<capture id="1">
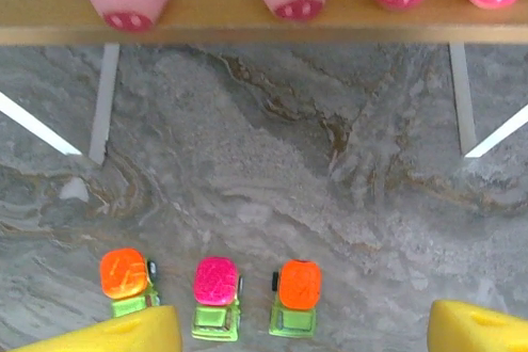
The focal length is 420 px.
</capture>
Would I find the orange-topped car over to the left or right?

left

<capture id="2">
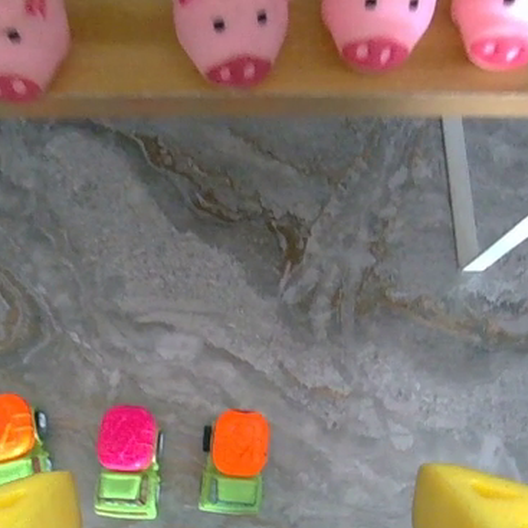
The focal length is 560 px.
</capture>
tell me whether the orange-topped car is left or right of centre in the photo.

left

